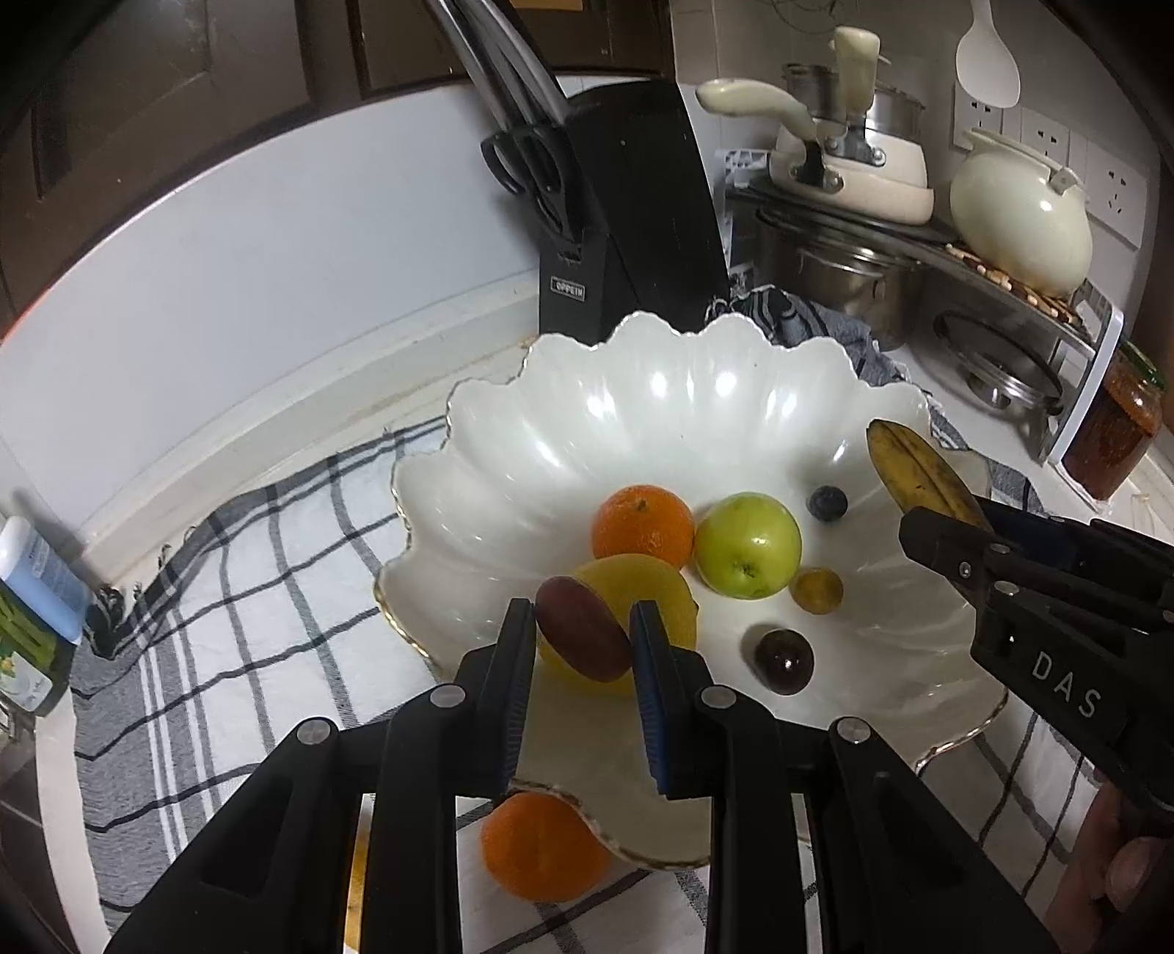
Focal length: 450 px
(1) which way must the checked cloth at (243, 588) travel sideways to end up centred in the photo?
Solution: right
(2) Which horizontal direction in the frame leads the dark red oval fruit at (584, 639) to the checked cloth at (243, 588)?
Solution: left
(3) With the checked cloth at (243, 588) as the goal, is the required motion of the green apple at (749, 545) to the left or to the right in the image?
Solution: left
